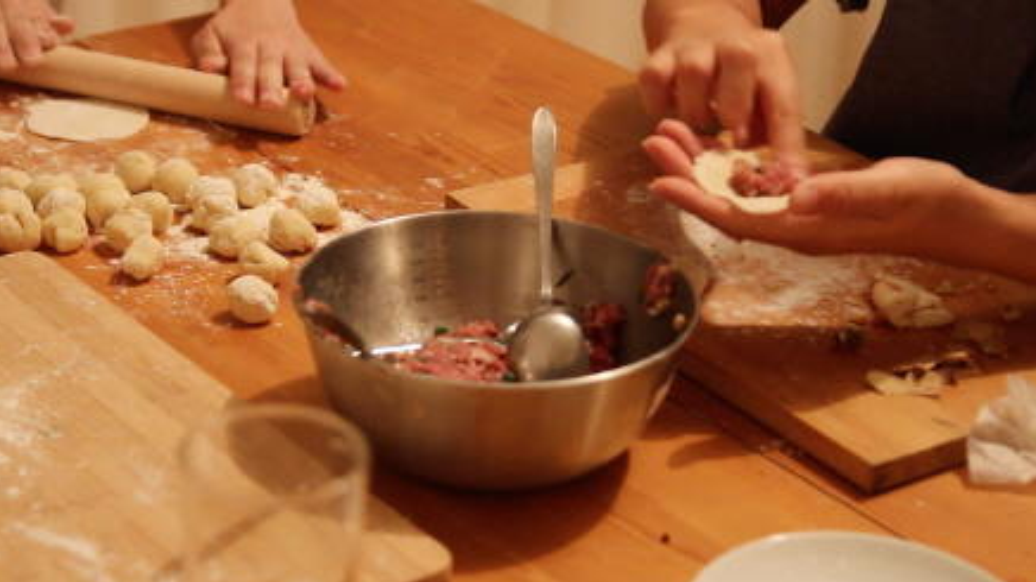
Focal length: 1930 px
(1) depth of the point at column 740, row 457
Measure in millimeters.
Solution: 1046 millimeters
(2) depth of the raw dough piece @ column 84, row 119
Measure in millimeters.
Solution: 1419 millimeters
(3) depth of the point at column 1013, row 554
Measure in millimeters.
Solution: 974 millimeters
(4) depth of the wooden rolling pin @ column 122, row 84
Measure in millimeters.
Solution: 1433 millimeters
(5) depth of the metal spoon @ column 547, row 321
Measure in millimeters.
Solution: 1013 millimeters
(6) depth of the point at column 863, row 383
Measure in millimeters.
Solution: 1075 millimeters
